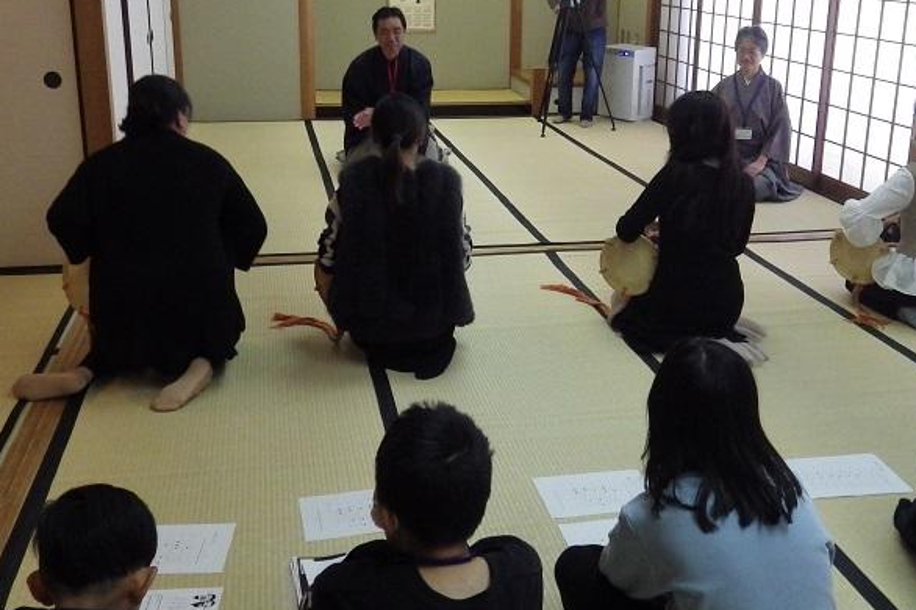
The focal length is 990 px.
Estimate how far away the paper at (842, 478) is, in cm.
273.9
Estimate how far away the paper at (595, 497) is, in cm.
262.1
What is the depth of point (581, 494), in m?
2.62
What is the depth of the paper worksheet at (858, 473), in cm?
273.9
